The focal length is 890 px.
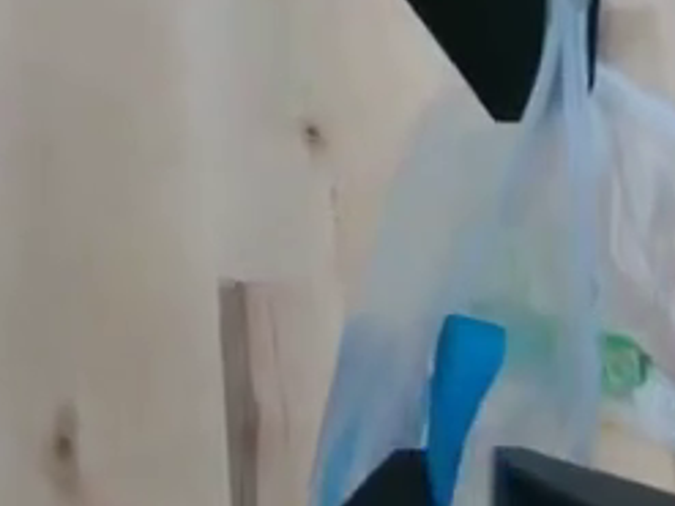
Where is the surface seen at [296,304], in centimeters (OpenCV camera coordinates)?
(-1.4, 1.9, 30.9)

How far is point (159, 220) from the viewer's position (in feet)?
1.00

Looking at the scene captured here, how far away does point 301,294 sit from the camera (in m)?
0.31

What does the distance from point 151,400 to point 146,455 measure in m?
0.02

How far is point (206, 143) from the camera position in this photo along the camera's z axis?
0.32 metres

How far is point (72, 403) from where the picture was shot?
273 mm

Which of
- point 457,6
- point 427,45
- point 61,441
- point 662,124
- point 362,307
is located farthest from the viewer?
point 662,124

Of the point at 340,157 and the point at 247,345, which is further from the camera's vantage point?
the point at 340,157

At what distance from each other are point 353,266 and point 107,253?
0.09 m

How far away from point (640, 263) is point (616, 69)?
3.66 inches

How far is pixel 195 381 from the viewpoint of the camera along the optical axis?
28.8 cm

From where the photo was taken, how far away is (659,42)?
16.38 inches

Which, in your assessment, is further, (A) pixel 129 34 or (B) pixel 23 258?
(A) pixel 129 34

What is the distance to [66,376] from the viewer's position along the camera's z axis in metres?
0.28

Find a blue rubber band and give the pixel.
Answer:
[455, 425]

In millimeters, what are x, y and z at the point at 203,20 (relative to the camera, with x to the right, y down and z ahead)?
(-49, -85, 338)

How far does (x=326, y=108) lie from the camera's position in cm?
34.2

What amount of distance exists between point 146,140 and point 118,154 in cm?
1.1
